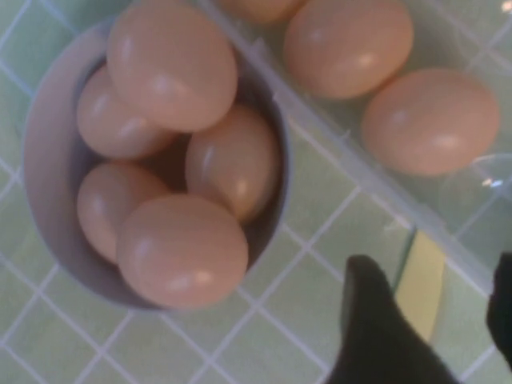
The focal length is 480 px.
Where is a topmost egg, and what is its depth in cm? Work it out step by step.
Location: (171, 60)
Opposite edges: (117, 22), (230, 107)
Apparent size = sqrt((230 - 117)**2 + (107 - 22)**2) = 141 px
Real size ~ 5.1 cm
Distance from the camera = focal length * real size / apparent size = 480 * 5.1 / 141 = 17.4 cm
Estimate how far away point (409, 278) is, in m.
0.099
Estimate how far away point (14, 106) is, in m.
0.265
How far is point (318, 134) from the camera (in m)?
0.236
